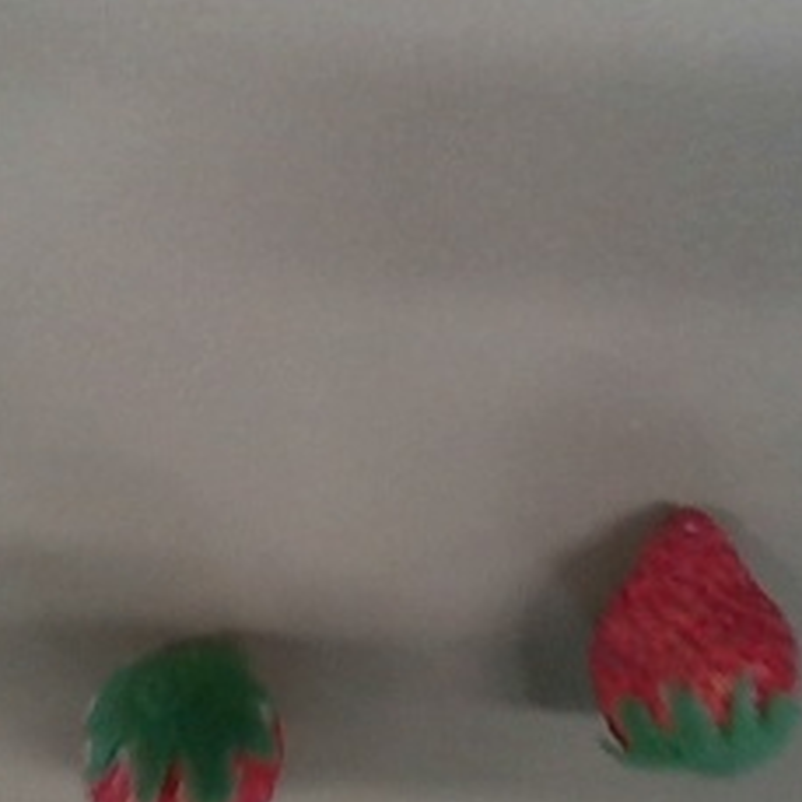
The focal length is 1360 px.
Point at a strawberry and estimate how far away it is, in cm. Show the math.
Position in the image: (688, 642)
Endpoints: (695, 509), (695, 768)
Apparent size = 768 - 509 = 259 px
True size ≈ 3.8 cm
Depth = focal length × true size / apparent size = 1360 × 3.8 / 259 = 20.0 cm
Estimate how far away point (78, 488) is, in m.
0.21
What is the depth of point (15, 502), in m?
0.21
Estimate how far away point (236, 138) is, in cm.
19.2
